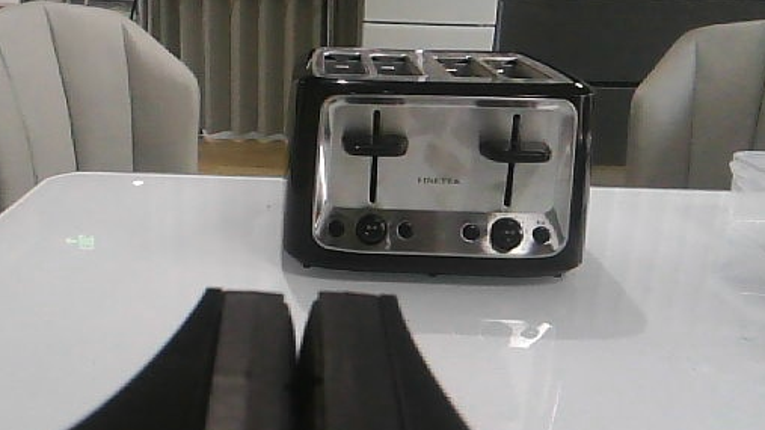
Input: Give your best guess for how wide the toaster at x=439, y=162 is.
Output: 25.3 centimeters.
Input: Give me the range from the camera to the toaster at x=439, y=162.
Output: 62.1 centimeters.
